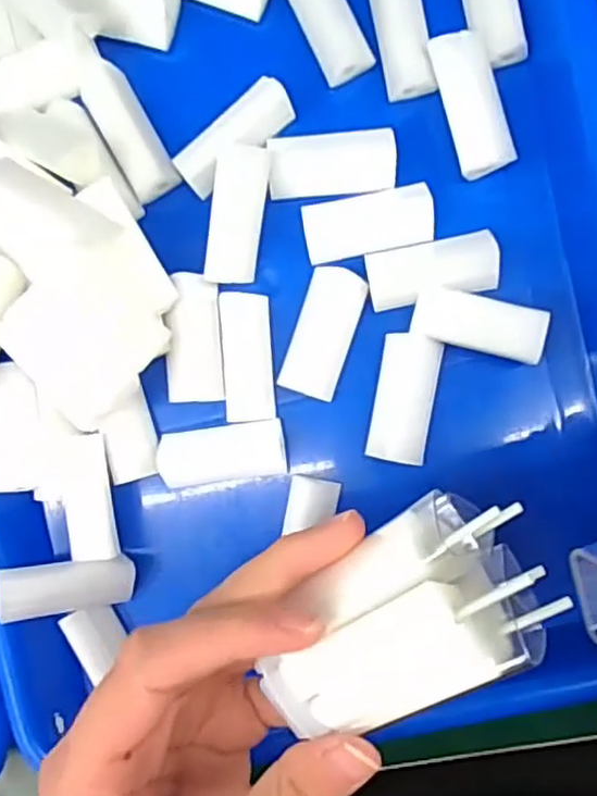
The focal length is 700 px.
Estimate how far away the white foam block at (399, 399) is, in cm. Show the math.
Opposite edges: (416, 333), (392, 462)
True size ~ 4.7 cm
Size in the image = sqrt((416 - 392)**2 + (462 - 333)**2) = 131 px
Depth = focal length * true size / size in the image = 700 * 4.7 / 131 = 25.1 cm
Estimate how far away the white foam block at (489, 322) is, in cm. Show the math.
Opposite edges: (415, 307), (546, 341)
True size ~ 4.8 cm
Size in the image = sqrt((546 - 415)**2 + (341 - 307)**2) = 135 px
Depth = focal length * true size / size in the image = 700 * 4.8 / 135 = 24.9 cm
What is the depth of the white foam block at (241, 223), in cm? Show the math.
Opposite edges: (244, 144), (229, 285)
True size ~ 4.9 cm
Size in the image = sqrt((244 - 229)**2 + (285 - 144)**2) = 142 px
Depth = focal length * true size / size in the image = 700 * 4.9 / 142 = 24.2 cm
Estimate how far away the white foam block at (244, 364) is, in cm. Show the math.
Opposite edges: (243, 291), (251, 422)
True size ~ 4.7 cm
Size in the image = sqrt((251 - 243)**2 + (422 - 291)**2) = 131 px
Depth = focal length * true size / size in the image = 700 * 4.7 / 131 = 25.1 cm
